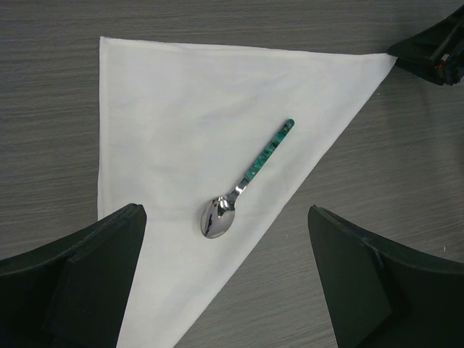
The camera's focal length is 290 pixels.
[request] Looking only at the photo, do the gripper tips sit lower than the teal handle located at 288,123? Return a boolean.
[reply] True
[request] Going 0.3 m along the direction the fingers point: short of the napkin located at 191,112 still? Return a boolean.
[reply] False
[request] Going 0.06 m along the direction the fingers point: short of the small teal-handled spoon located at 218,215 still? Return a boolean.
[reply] True
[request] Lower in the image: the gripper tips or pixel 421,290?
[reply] Pixel 421,290
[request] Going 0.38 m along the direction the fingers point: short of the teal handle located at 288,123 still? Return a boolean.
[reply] False
